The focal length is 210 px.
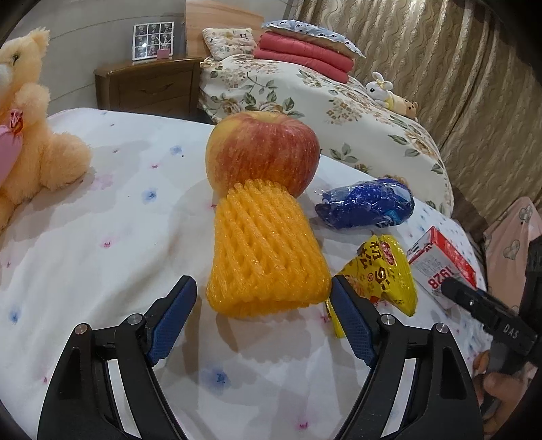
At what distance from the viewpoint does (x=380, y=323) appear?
6.8cm

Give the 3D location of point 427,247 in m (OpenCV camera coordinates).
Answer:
(0.153, 0.023, 0.147)

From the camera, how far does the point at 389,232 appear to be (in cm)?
20.4

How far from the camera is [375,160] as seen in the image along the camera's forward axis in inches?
27.10

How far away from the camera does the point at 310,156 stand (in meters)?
0.14

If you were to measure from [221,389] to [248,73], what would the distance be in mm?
1108

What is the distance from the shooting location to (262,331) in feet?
0.38

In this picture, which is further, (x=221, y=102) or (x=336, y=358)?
(x=221, y=102)

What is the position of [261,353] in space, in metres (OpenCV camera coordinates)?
(0.000, 0.078, 0.107)

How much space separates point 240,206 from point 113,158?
185 millimetres

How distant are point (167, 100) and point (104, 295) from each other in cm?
110.8

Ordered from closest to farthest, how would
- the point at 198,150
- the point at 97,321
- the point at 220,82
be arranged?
the point at 97,321
the point at 198,150
the point at 220,82

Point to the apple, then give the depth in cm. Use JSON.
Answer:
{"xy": [262, 152], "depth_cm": 12.4}

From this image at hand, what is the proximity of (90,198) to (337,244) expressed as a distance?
0.765 feet

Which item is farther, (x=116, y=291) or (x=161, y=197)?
(x=161, y=197)

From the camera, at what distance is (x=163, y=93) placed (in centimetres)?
83.5

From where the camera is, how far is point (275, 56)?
873 millimetres

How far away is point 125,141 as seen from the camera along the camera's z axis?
0.21 meters

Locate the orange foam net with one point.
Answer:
(266, 250)
